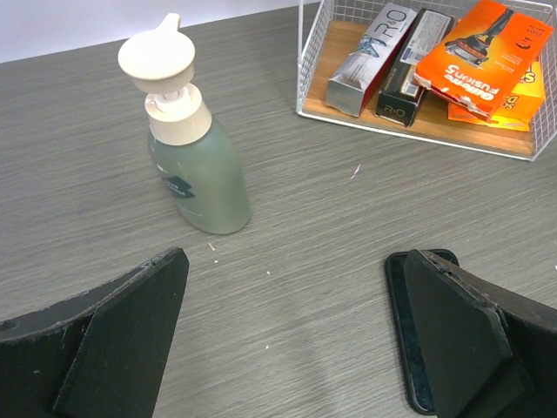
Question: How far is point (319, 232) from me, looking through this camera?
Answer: 408mm.

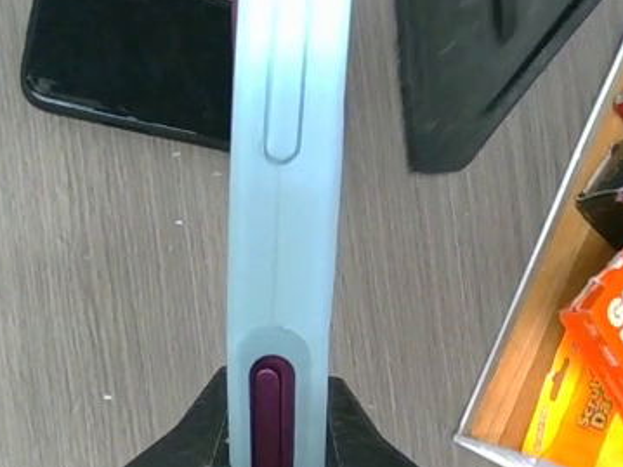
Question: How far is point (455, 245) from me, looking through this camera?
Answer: 437mm.

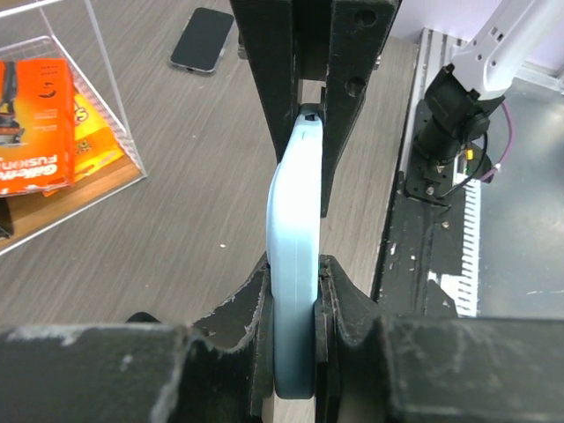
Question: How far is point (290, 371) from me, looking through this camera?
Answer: 106mm.

